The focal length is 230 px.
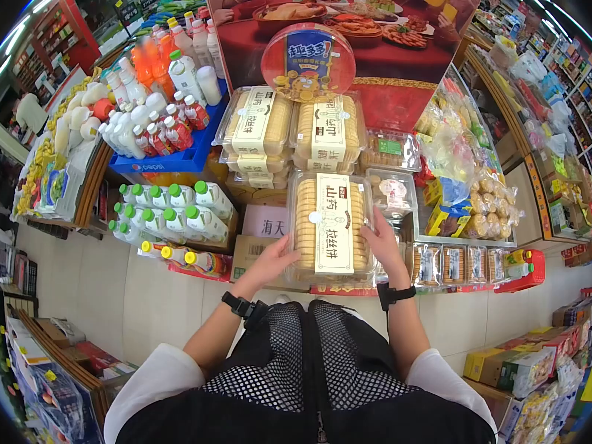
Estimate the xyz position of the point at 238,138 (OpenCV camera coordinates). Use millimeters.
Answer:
(-152, -221, 561)

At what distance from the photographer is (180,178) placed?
0.864m

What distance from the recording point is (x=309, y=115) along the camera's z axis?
595 millimetres

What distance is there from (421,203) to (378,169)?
0.882 feet

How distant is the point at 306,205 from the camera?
54.1 centimetres

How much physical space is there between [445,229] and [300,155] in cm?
64.2

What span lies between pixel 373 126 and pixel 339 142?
0.367m

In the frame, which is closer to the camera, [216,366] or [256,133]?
[216,366]

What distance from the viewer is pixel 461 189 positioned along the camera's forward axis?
0.670 meters

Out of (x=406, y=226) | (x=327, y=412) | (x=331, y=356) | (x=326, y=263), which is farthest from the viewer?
(x=406, y=226)

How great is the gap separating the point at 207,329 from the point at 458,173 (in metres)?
0.897

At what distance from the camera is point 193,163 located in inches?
26.12

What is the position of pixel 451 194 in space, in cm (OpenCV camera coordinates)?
(59.2, -10.7, 71.9)

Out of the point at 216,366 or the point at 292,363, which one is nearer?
the point at 292,363

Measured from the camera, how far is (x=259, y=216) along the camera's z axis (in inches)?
40.18

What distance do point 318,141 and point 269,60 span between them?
257mm

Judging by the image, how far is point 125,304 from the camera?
1414 millimetres

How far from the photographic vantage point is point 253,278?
43.4cm

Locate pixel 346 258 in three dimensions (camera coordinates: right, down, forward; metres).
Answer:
(0.110, 0.080, 0.490)

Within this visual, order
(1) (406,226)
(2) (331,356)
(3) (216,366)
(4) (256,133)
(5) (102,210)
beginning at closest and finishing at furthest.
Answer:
1. (2) (331,356)
2. (3) (216,366)
3. (4) (256,133)
4. (1) (406,226)
5. (5) (102,210)

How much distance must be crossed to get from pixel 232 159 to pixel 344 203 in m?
0.357

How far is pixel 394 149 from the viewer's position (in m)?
0.757
